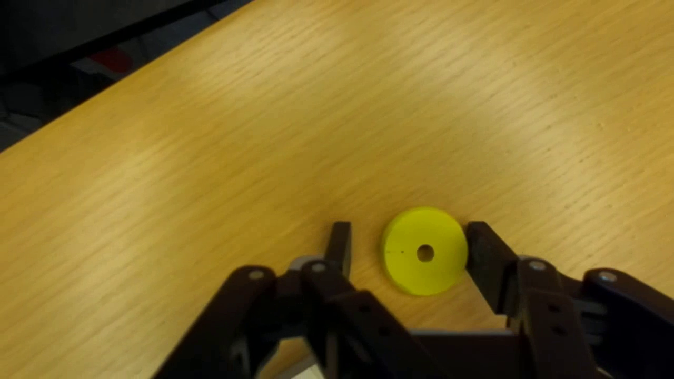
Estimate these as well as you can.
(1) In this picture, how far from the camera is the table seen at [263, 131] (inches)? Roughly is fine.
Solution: Approximately 7 inches.
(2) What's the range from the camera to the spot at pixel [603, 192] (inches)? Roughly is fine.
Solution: Approximately 7 inches.
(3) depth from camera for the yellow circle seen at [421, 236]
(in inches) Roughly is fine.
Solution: Approximately 6 inches.
